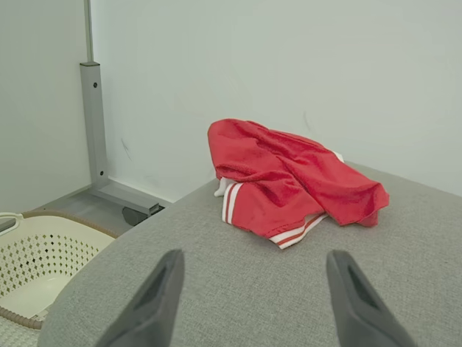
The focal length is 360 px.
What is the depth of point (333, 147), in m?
0.71
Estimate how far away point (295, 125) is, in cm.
72.6
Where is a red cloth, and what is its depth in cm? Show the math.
Location: (289, 185)
Edges: (211, 154), (361, 225)
Size in pixels = √((361 − 211)² + (225 − 154)²) = 166 px
Real size ≈ 17.0 cm
Distance from the camera = focal length × real size / size in pixels = 360 × 17.0 / 166 = 36.9 cm
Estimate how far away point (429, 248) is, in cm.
35.7
